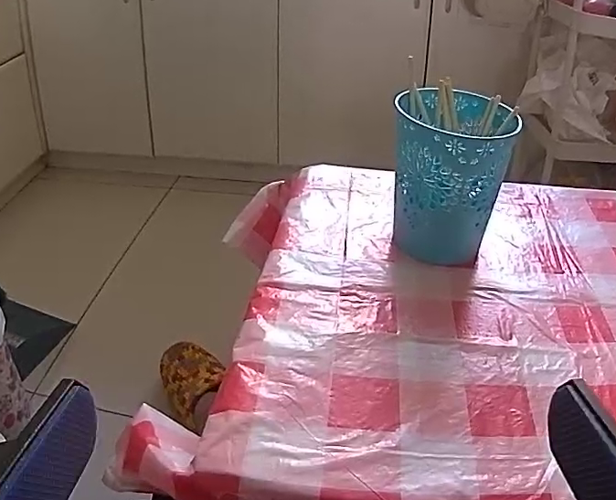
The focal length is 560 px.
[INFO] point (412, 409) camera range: 42 cm
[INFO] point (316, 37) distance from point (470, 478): 116 cm
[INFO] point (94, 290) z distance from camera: 120 cm
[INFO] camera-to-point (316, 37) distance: 131 cm
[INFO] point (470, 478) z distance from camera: 37 cm
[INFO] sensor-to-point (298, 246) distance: 61 cm
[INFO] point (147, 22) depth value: 133 cm
